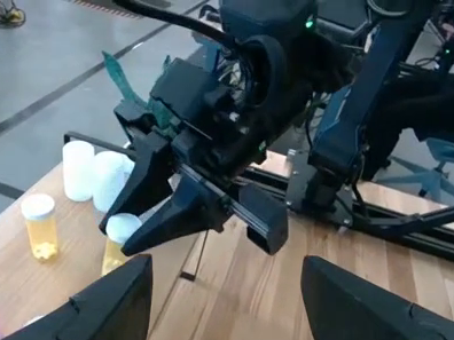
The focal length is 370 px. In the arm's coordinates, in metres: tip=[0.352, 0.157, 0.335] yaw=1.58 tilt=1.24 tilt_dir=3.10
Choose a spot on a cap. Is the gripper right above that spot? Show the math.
Cap: at (39, 204)
Where the gripper would land: below the image
Error right in the image ≈ -0.132 m
Error up in the image ≈ 0.179 m
Image right, in the arm's axes = (cos(yaw), sin(yaw)) = (cos(1.58), sin(1.58)) = (-0.009, 1.000)
Image up, in the arm's axes = (-sin(yaw), cos(yaw)) = (-1.000, -0.009)
Move = error right * image right + error up * image up = -0.132 * (-0.009, 1.000) + 0.179 * (-1.000, -0.009) = (-0.178, -0.134) m
Goal = tip + move = (0.352, 0.157) + (-0.178, -0.134) = (0.174, 0.023) m
Length of the move = sqrt((-0.178)^2 + (-0.134)^2) = 0.223 m
Lined up (within 0.02 m)? 0.223 >= 0.02, so no
